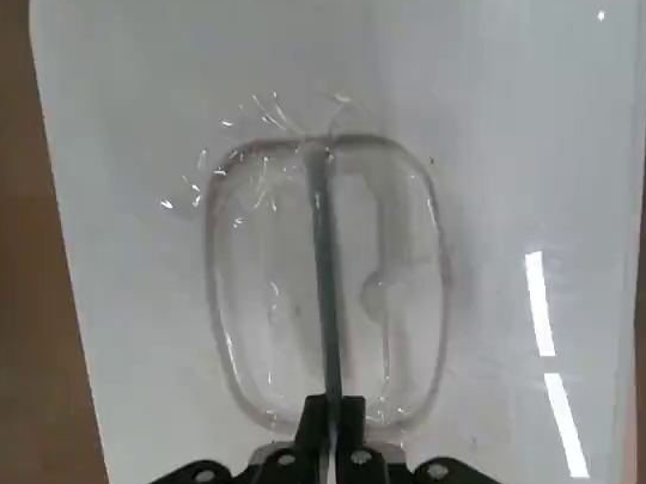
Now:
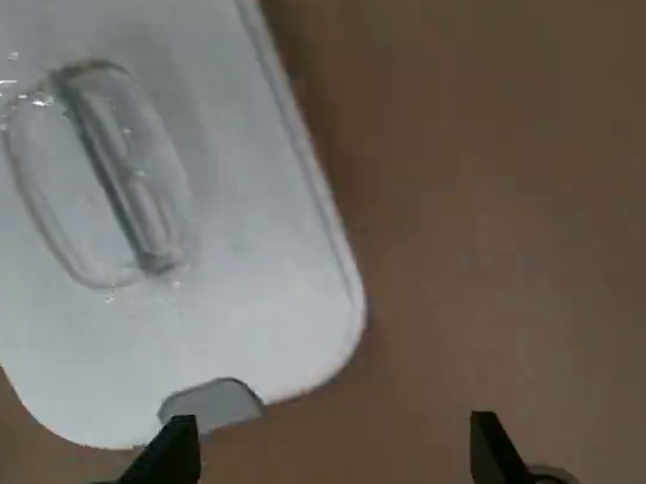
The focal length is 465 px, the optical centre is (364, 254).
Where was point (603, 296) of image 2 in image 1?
out of view
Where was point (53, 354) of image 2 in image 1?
hidden
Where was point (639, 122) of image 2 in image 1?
out of view
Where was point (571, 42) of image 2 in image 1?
out of view
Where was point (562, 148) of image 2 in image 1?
out of view
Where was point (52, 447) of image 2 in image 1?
out of view
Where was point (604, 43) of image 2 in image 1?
out of view
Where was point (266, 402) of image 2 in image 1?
out of view
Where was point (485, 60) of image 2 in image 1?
out of view
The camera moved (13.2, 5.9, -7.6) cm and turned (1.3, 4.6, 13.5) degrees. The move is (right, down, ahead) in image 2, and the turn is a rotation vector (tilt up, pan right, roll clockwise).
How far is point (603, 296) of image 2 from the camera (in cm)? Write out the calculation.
In image 1: out of view, so can't triangulate
Estimated depth ≈ 27.5 cm
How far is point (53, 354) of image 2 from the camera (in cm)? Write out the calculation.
In image 1: hidden, so can't triangulate
Estimated depth ≈ 29.0 cm
